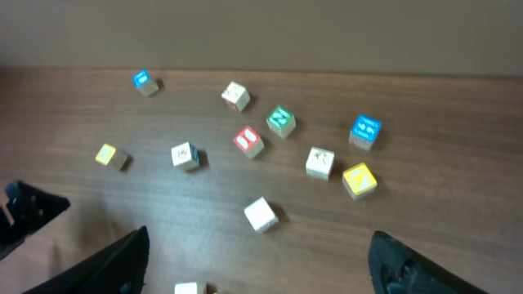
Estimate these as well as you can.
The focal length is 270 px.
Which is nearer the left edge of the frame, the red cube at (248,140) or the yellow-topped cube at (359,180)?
the red cube
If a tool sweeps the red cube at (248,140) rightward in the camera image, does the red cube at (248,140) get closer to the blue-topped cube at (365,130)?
yes
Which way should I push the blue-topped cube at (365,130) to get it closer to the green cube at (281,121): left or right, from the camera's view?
left
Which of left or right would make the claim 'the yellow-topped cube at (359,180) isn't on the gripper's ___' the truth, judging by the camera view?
left
